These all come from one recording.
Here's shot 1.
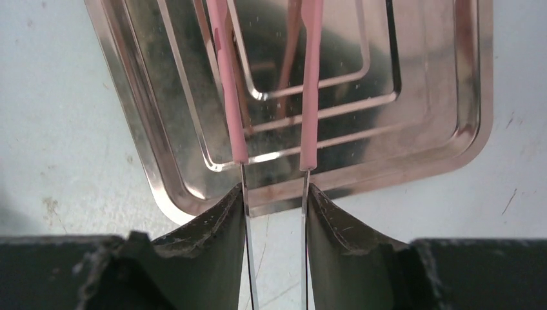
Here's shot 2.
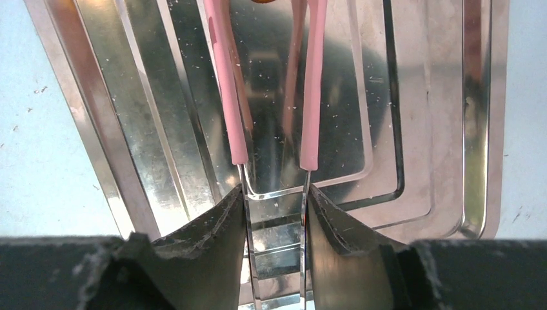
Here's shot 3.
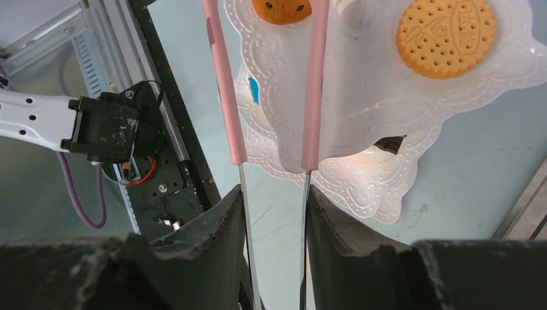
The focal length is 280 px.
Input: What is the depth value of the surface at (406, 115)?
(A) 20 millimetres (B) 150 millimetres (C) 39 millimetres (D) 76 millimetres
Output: B
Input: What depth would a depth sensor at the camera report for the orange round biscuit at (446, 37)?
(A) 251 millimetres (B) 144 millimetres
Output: B
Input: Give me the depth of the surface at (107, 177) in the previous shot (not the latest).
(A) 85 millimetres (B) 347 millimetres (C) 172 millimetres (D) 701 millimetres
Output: C
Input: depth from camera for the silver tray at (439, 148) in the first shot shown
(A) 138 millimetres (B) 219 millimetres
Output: B
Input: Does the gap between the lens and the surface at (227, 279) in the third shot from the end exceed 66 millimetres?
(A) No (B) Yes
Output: B
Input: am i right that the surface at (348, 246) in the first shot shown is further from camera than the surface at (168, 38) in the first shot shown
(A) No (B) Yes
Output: A
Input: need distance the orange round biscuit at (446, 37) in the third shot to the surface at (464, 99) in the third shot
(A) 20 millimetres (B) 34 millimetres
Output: B
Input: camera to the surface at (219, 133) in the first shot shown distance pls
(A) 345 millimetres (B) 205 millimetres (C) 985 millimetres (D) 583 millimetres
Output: B
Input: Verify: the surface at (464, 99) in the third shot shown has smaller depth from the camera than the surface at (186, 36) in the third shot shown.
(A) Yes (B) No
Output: A
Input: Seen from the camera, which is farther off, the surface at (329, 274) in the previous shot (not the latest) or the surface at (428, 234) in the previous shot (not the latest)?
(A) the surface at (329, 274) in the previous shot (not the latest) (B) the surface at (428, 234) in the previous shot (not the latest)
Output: B
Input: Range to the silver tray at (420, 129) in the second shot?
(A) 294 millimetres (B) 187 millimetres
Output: B
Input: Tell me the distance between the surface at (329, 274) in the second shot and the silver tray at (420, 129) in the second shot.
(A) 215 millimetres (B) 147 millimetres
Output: B
